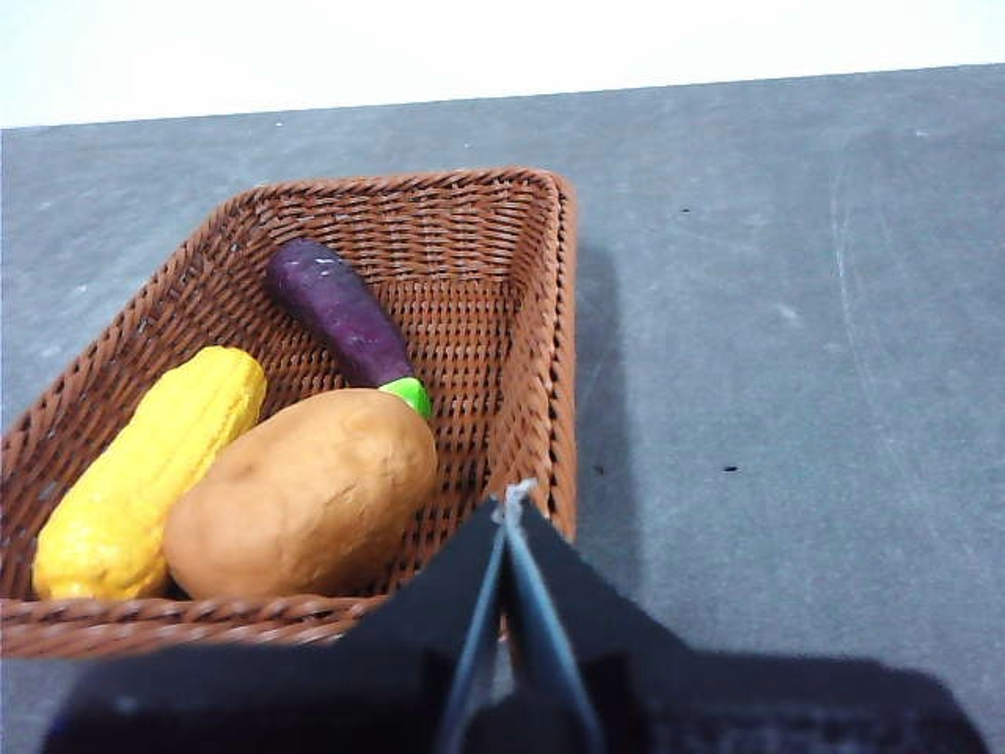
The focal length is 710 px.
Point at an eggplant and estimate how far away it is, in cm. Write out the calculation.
Pixel: (339, 314)
Edges: (333, 351), (381, 307)
Size in the image = √((381 − 333)² + (351 − 307)²) = 65 px
Actual size ≈ 2.8 cm
Distance = focal length × actual size / size in the image = 710 × 2.8 / 65 = 30.6 cm
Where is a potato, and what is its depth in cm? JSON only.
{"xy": [300, 495], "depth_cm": 20.6}
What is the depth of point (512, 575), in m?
0.109
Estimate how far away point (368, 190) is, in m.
0.392
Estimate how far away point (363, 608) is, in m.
0.172
